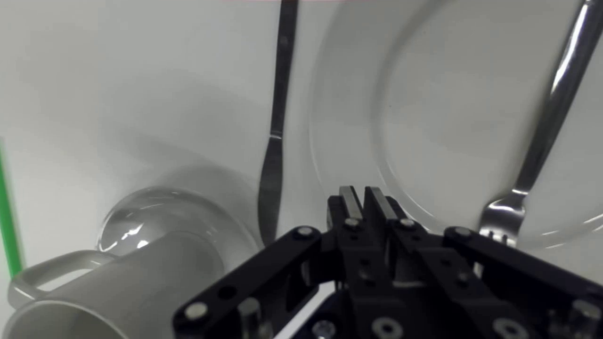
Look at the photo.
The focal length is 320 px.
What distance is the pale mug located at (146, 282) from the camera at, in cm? 18.4 centimetres.
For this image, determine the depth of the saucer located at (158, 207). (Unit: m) 0.263 metres.
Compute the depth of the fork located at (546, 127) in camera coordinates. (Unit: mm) 200 millimetres.
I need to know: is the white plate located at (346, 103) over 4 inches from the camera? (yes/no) Yes.
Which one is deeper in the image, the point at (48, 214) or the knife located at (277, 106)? The point at (48, 214).
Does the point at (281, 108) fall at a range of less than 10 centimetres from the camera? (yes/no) No.
